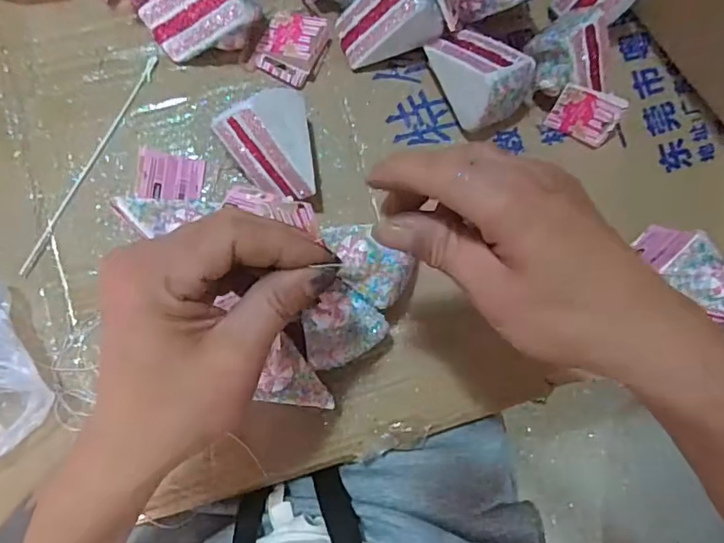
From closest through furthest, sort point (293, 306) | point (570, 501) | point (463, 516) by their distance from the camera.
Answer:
point (293, 306) → point (463, 516) → point (570, 501)

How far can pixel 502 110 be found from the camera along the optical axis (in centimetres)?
45.7

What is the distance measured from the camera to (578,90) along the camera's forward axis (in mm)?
461

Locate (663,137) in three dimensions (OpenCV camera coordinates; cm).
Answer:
(28.6, -12.7, 50.4)

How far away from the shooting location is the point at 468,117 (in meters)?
0.46

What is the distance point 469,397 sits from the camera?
0.45m

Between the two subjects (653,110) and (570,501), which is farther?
(570,501)

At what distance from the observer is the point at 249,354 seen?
235 mm

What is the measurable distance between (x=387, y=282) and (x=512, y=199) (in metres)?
0.20

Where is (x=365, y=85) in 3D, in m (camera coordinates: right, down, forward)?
(0.003, -0.170, 0.485)

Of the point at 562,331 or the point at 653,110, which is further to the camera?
the point at 653,110

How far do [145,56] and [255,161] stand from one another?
15.2cm

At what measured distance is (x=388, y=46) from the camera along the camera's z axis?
46.0 centimetres

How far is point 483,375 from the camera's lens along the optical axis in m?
0.45

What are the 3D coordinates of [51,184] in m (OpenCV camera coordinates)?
(-0.262, -0.073, 0.447)

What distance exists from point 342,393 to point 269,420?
0.216ft

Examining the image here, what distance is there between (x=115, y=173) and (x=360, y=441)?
304 mm

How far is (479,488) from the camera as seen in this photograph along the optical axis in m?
0.43

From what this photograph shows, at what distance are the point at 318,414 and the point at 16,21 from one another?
1.410ft

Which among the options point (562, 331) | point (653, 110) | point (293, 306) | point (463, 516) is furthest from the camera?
point (653, 110)

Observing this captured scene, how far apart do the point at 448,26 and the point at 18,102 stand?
373 millimetres

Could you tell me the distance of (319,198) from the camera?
1.526 feet

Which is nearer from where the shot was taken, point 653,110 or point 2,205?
point 2,205
